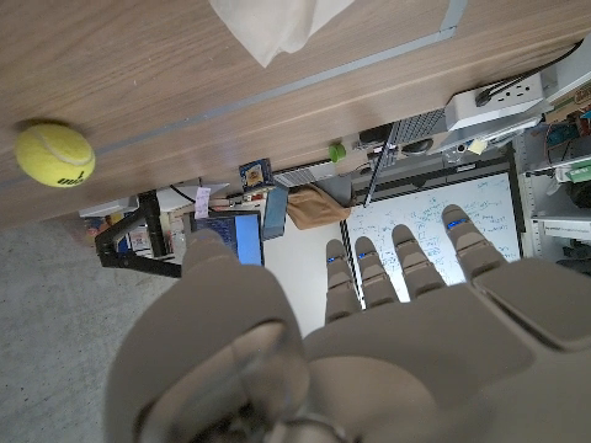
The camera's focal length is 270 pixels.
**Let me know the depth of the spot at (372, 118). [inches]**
20.6 inches.

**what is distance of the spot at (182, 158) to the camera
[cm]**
54.3 centimeters.

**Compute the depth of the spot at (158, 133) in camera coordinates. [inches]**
16.6 inches.

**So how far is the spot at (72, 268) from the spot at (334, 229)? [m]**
1.713 meters.

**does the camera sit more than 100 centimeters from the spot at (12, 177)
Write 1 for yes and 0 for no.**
0

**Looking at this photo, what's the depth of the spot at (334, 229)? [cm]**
235.2 centimeters.

